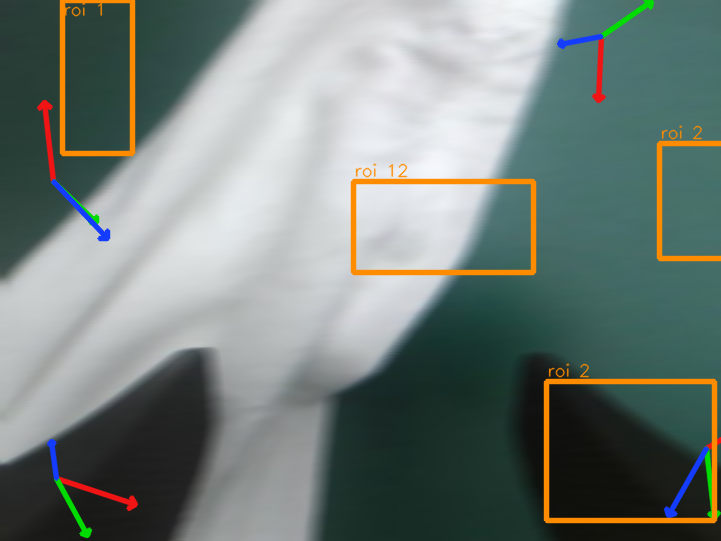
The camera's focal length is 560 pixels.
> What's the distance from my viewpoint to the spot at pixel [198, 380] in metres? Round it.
Maybe 0.11 meters.
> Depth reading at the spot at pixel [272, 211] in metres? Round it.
Looks like 0.14 meters.
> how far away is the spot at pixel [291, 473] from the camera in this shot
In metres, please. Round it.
0.15 meters from the camera.
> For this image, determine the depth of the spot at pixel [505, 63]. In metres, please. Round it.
It's roughly 0.14 meters from the lens.
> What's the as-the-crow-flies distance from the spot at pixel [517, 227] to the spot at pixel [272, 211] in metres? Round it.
Somewhere around 0.06 meters.
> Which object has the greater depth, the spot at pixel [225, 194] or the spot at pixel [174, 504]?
I'd go with the spot at pixel [225, 194].
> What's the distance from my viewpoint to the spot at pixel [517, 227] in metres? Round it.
Somewhere near 0.14 meters.
